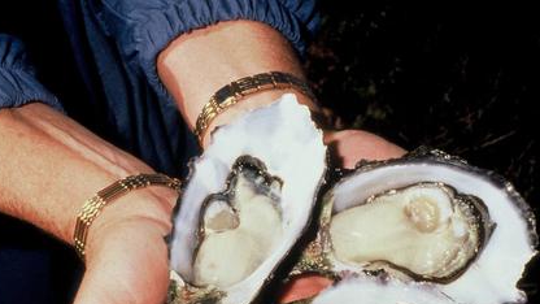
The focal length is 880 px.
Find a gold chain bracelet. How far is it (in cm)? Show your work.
Position in the image: (244, 91)
Edge pixels: (195, 121), (296, 77)
Apparent size = √((296 - 195)² + (121 - 77)²) = 110 px
Physical size ≈ 6.1 cm
Distance from the camera = focal length × physical size / apparent size = 880 × 6.1 / 110 = 48.8 cm
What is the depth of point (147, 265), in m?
0.399
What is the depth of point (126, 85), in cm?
52.2
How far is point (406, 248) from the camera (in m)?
0.479
